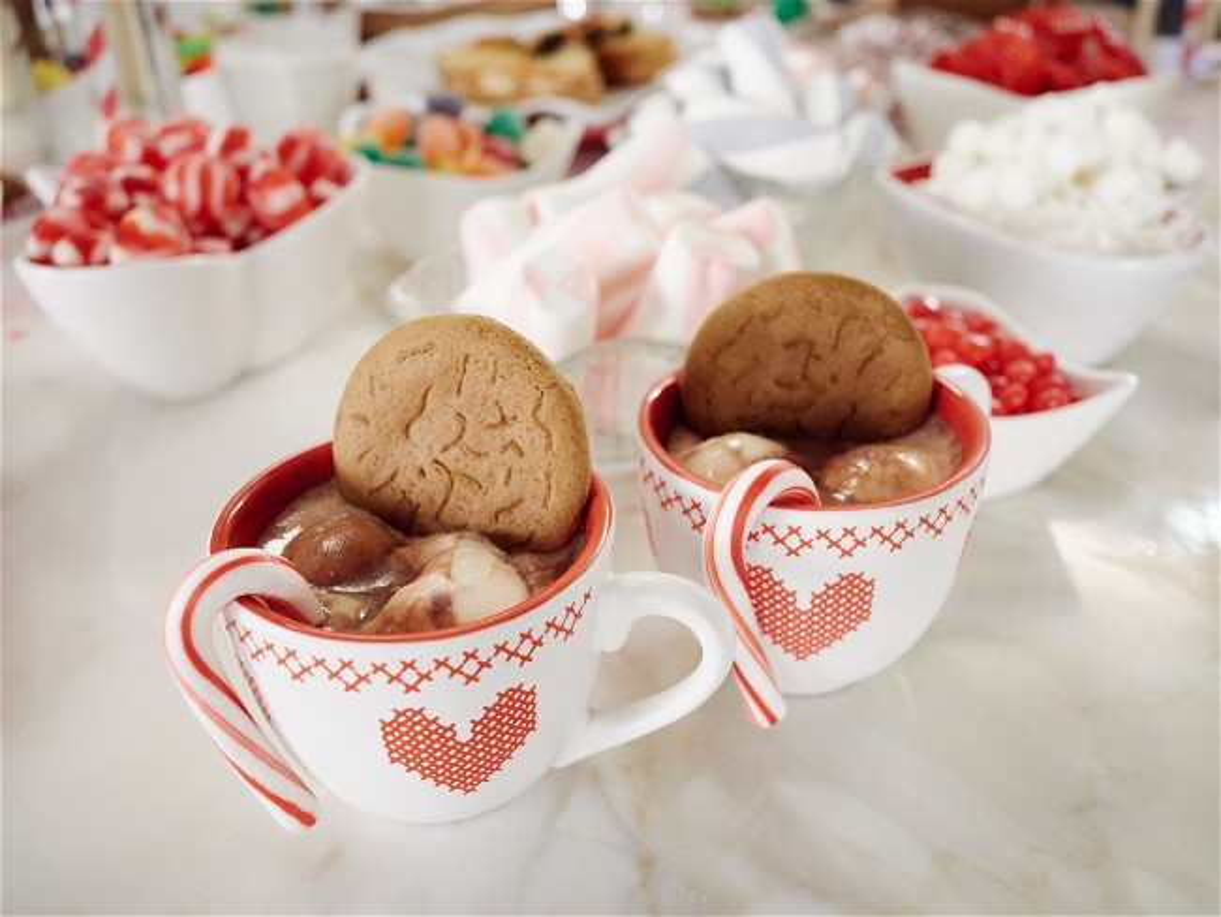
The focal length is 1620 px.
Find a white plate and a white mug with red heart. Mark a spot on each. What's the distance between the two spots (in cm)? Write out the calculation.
White plate: at (421, 46), depth ~ 91.8 cm
White mug with red heart: at (416, 681), depth ~ 39.9 cm
Offset across the image ~ 29.4 cm
Depth offset = 91.8 - 39.9 = 51.9 cm
Straight-line distance = sqrt(offset across the image**2 + depth offset**2) = sqrt(29.4**2 + 51.9**2) = 59.6 cm
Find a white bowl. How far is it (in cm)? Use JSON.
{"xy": [205, 303], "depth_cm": 57.5}
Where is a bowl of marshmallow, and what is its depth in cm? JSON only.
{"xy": [1056, 218], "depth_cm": 62.6}
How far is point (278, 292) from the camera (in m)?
0.60
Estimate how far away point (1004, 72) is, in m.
0.79
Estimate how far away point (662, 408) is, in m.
0.48
